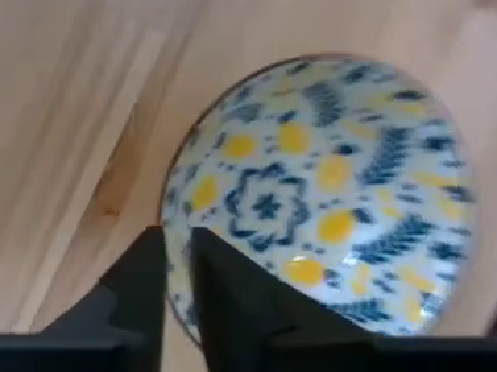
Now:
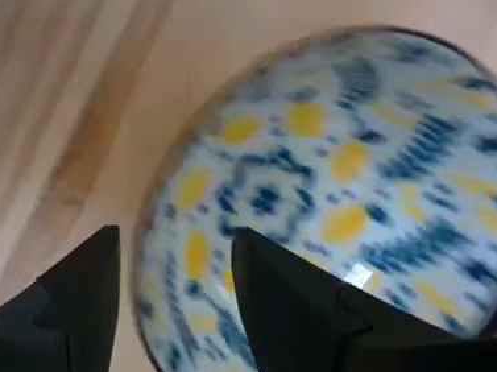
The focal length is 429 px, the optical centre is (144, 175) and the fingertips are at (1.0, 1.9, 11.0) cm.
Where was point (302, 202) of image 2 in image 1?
[297, 208]
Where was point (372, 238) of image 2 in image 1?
[360, 236]
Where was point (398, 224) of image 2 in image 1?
[380, 223]
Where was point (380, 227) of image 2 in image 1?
[366, 227]
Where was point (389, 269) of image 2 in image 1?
[374, 260]
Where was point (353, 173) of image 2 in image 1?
[337, 182]
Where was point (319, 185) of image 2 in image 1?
[310, 193]
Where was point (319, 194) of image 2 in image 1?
[311, 201]
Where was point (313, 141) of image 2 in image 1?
[301, 157]
